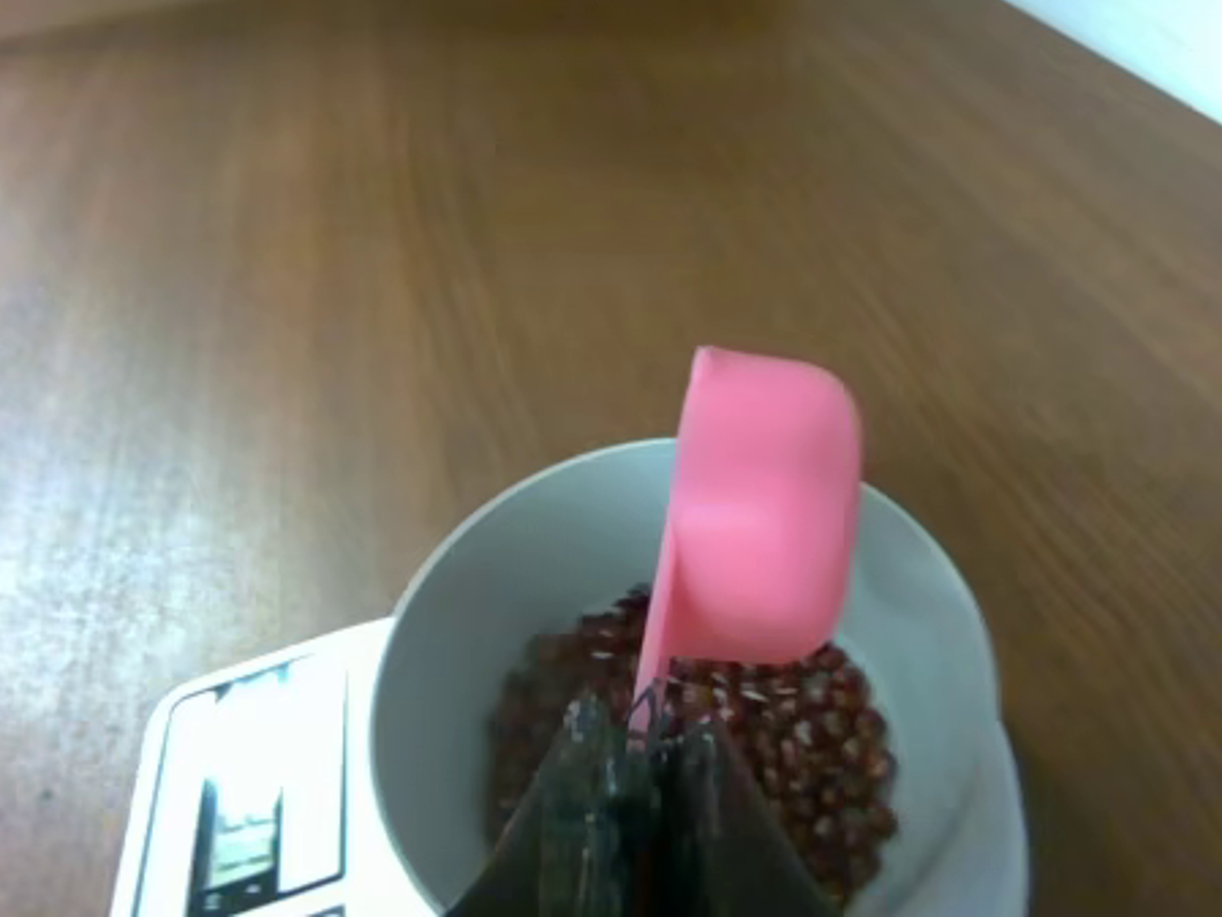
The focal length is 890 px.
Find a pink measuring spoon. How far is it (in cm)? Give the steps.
Pixel: (752, 580)
Edge pixels: (737, 660), (788, 359)
Span in pixels = sqrt((788 - 737)**2 + (660 - 359)**2) = 305 px
Real span ~ 4.2 cm
Distance = focal length * real span / span in pixels = 890 * 4.2 / 305 = 12.3 cm
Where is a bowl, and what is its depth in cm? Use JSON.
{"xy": [551, 551], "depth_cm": 21.4}
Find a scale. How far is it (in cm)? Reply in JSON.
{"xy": [254, 834], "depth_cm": 22.2}
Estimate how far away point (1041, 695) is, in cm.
25.0
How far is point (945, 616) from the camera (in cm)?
17.8
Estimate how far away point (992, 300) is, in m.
0.376
